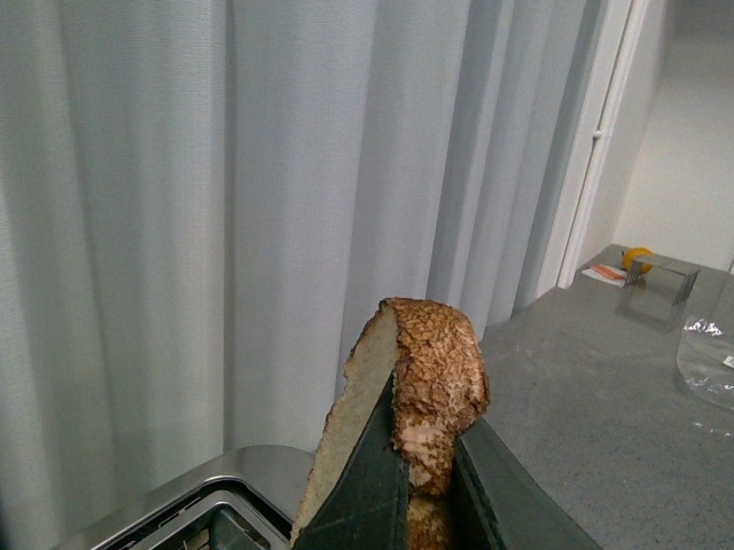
1. How far does the camera sit from point (674, 426)? Use a full sentence.
Point (674, 426) has a depth from the camera of 59.0 centimetres.
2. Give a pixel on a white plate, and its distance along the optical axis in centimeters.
No white plate in view, so I can't say.
3. Where in the image do you see the bread, and how far from the camera (in centimeters)?
(430, 367), 8.3 centimetres
4. Tell me the distance from the viewpoint to the toaster seen at (219, 499). Use a full sentence.
The toaster seen at (219, 499) sits 23.3 centimetres from the camera.
